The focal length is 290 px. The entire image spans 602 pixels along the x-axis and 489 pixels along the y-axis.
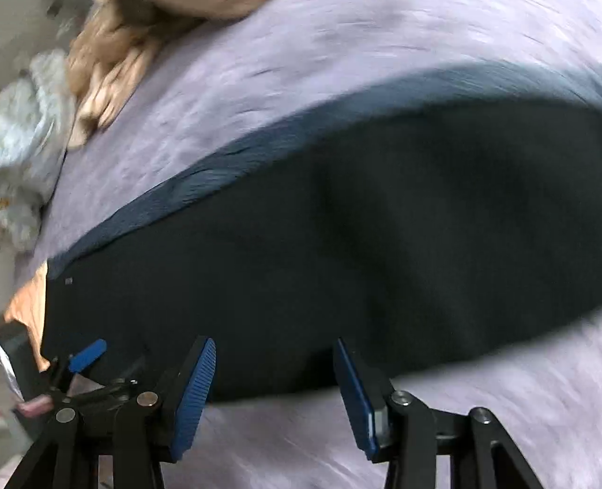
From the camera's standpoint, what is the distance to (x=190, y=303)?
8.30 inches

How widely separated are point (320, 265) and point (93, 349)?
26.1 centimetres

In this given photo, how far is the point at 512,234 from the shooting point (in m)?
0.126

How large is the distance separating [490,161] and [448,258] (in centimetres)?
6.3

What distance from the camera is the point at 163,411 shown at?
0.065 meters

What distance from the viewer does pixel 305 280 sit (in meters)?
0.178

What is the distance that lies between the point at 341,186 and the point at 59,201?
595 millimetres

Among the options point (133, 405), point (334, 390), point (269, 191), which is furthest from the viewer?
point (269, 191)

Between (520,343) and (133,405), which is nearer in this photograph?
(133,405)

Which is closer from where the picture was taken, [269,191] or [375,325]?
[375,325]

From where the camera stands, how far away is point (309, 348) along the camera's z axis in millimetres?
168

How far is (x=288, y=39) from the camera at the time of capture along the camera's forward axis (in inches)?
8.69

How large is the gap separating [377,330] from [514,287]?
8.3 cm

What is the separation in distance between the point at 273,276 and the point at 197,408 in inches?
4.43

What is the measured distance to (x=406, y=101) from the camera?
0.165m

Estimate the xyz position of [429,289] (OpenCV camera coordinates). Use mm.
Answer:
(70, 23, 145)

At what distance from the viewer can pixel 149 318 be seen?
8.99 inches

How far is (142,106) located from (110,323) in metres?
0.303

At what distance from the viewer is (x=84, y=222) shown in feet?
1.187

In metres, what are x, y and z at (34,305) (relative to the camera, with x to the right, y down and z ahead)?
(-0.559, 0.116, 0.410)

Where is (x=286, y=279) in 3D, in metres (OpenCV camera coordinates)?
(-0.009, 0.022, 0.182)

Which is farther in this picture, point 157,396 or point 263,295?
point 263,295

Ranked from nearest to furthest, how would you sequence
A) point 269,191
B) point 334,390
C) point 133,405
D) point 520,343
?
point 133,405 < point 520,343 < point 334,390 < point 269,191
